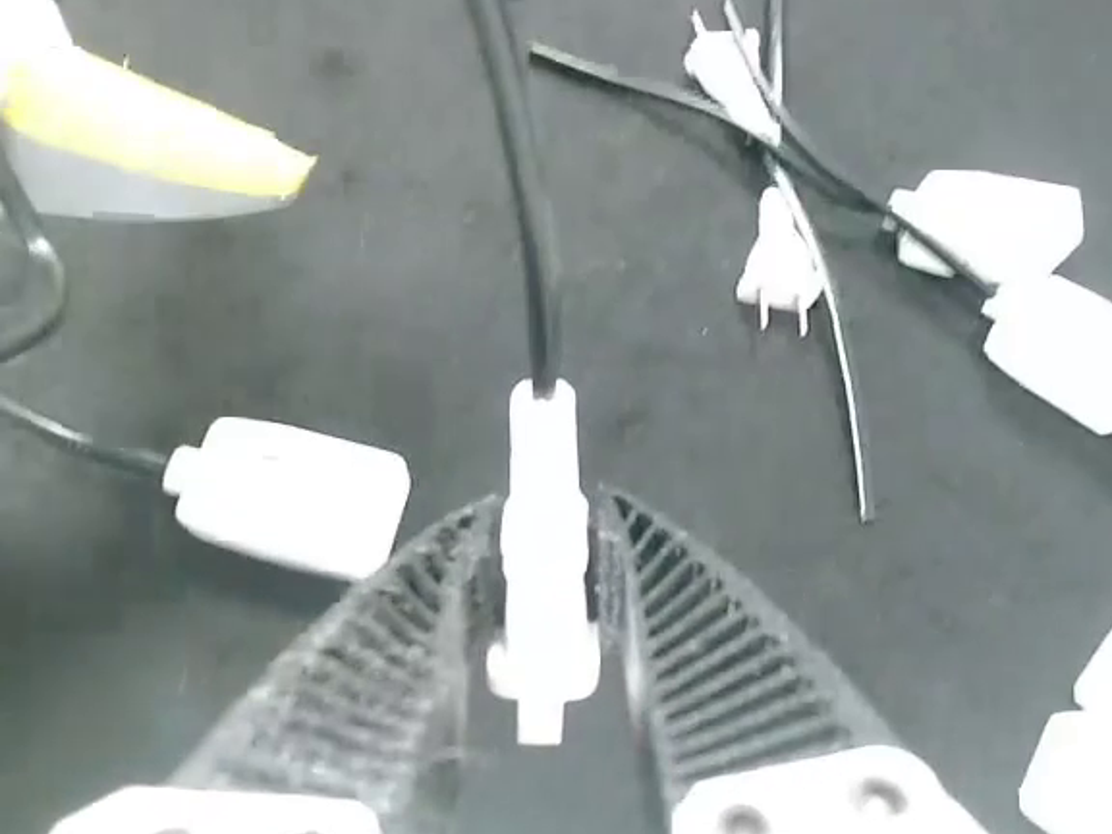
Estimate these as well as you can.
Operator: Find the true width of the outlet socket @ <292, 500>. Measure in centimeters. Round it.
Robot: About 4 centimeters.
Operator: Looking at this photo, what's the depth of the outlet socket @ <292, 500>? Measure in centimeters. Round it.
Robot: It's 23 centimeters away.
